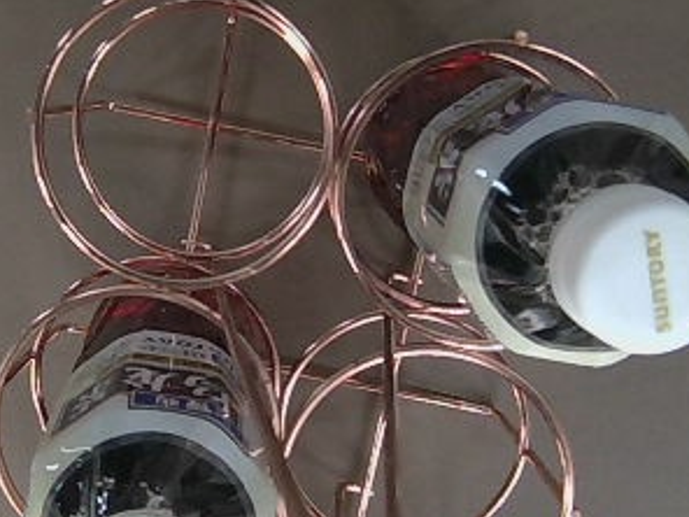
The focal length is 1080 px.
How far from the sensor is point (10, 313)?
0.433 m

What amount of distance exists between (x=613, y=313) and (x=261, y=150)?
23.3 cm

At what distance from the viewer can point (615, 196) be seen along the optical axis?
0.212 m

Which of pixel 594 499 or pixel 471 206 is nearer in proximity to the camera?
pixel 471 206

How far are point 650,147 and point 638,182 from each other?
0.010m

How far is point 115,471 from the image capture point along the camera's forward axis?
252 millimetres

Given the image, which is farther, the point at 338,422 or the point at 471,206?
the point at 338,422

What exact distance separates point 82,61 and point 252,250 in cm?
10.0

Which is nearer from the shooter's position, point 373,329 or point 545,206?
point 545,206

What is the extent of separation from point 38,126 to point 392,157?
0.482 ft

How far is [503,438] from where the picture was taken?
0.435 meters

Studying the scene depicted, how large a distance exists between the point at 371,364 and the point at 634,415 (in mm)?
103

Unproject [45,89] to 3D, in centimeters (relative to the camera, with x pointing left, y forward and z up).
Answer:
(11.6, 41.2, 6.5)

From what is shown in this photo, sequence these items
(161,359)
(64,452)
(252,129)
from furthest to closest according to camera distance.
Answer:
(252,129)
(161,359)
(64,452)

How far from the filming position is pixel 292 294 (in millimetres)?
429

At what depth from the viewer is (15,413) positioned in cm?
43.8

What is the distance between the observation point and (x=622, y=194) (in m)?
0.212

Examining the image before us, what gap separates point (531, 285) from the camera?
23.8 centimetres

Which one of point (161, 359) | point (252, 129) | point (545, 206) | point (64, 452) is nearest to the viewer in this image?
point (545, 206)

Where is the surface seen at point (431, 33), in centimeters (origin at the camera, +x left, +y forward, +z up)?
(-3.2, 41.4, 8.4)

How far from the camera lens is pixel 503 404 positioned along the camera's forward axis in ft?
1.419

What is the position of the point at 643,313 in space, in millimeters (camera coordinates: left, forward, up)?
(-56, 210, -10)
